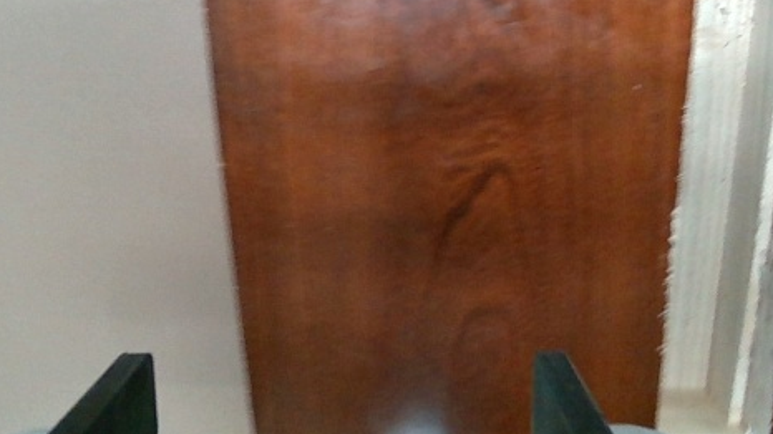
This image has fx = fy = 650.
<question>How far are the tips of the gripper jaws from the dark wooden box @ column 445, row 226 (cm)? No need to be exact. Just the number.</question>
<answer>21</answer>
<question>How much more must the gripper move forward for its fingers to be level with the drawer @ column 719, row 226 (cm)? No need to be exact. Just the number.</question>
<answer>28</answer>
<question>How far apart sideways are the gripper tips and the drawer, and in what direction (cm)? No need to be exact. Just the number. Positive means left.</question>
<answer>-24</answer>
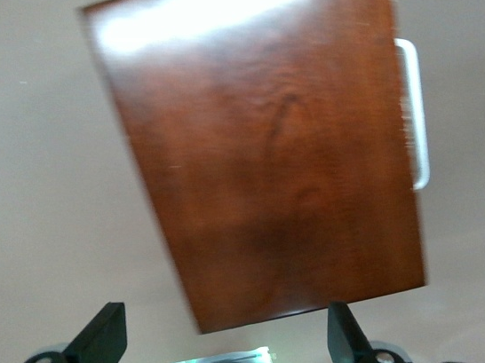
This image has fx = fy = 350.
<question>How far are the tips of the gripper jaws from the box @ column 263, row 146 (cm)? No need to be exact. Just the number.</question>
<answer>18</answer>
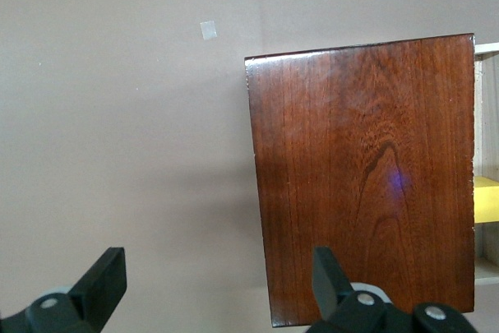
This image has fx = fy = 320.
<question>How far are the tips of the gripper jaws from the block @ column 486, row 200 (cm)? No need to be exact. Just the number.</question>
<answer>41</answer>
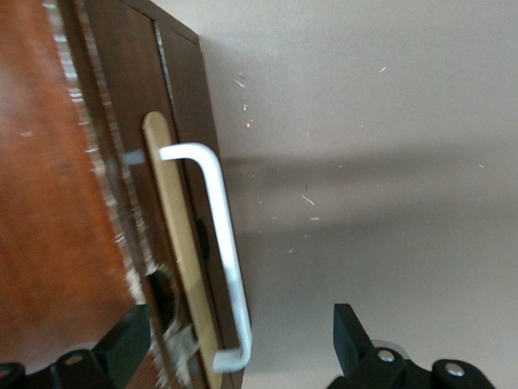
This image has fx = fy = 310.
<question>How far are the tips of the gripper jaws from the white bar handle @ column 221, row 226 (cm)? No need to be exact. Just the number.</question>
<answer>5</answer>
